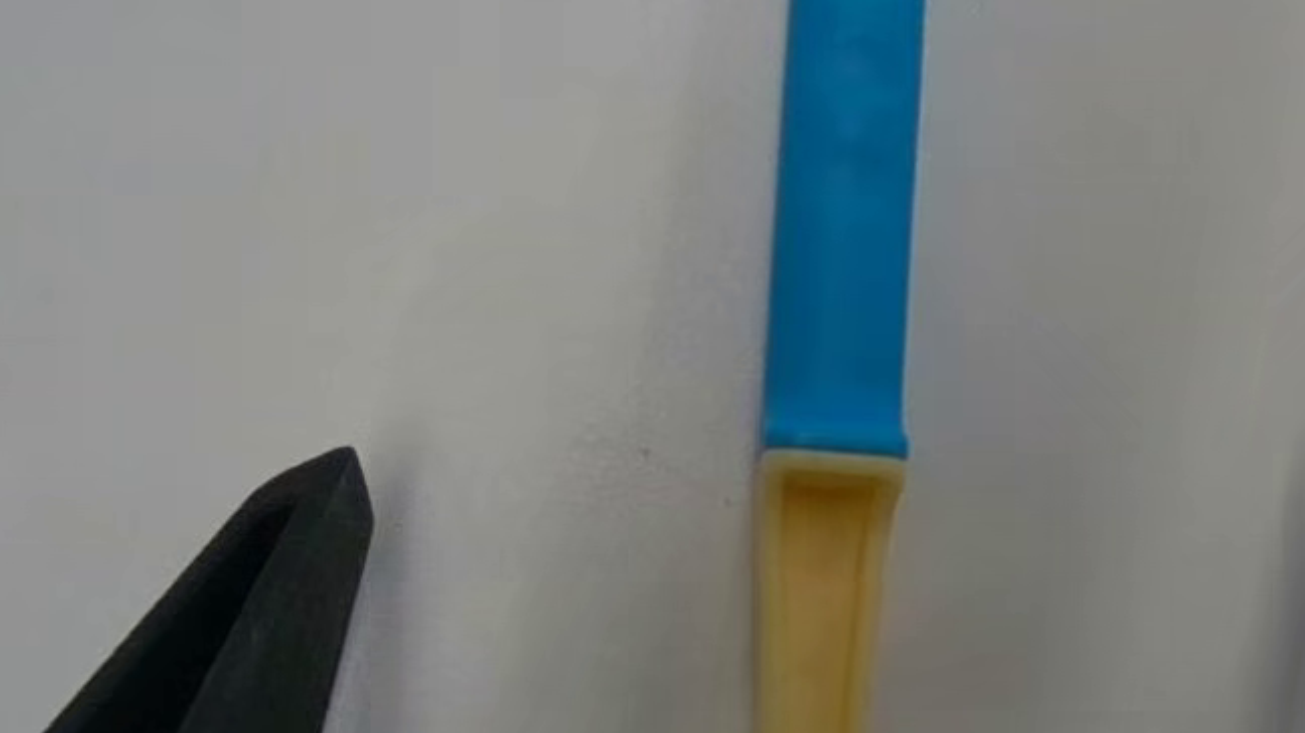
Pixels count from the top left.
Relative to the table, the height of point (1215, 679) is 0 in.
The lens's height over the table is 6 in.
